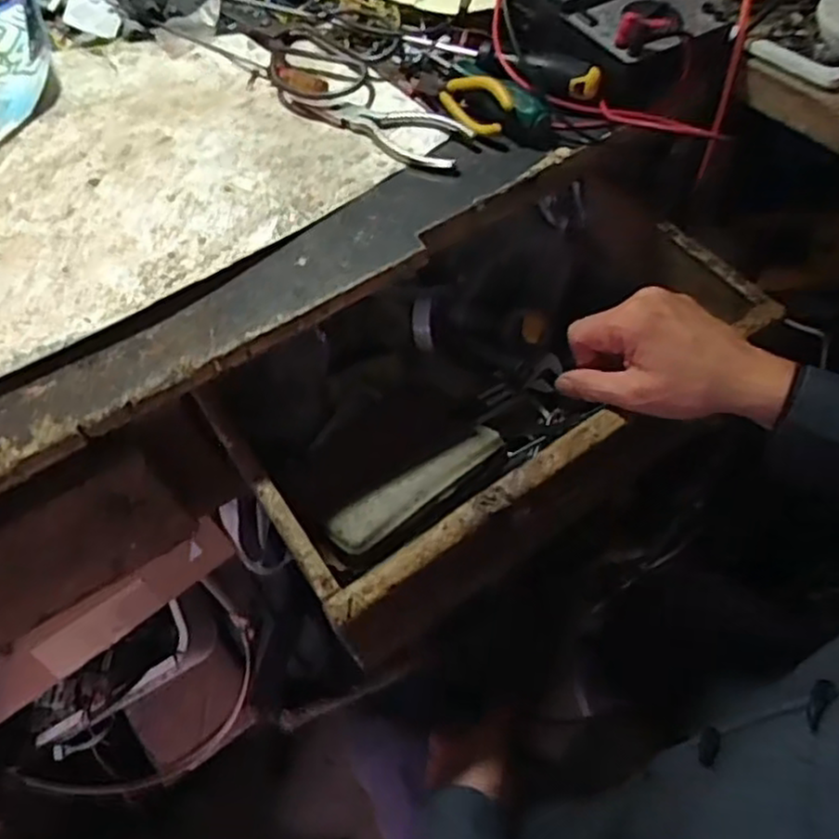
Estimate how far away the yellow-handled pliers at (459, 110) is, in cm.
56.6
